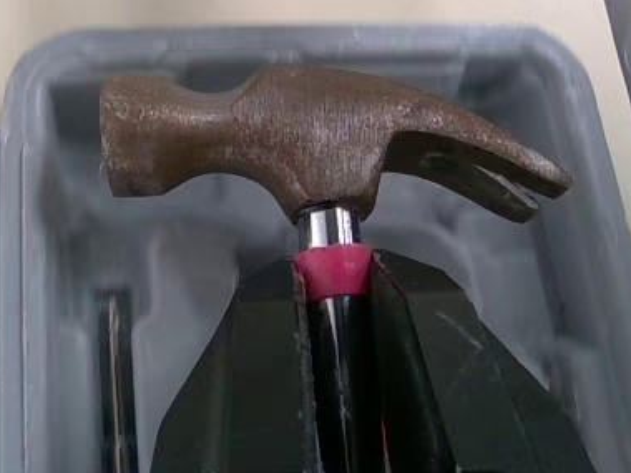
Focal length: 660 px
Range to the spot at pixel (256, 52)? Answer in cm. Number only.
12
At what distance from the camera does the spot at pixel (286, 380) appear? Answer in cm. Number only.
7
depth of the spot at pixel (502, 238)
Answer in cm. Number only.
14
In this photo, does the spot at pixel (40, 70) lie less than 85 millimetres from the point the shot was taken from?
no
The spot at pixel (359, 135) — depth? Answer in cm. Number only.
10
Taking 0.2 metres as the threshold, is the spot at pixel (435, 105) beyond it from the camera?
no
